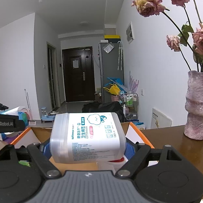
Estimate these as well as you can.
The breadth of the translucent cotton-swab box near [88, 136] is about 7 cm.
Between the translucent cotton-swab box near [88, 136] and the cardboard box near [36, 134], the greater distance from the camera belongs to the cardboard box.
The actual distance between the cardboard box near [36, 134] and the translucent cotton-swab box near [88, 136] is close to 31 cm.
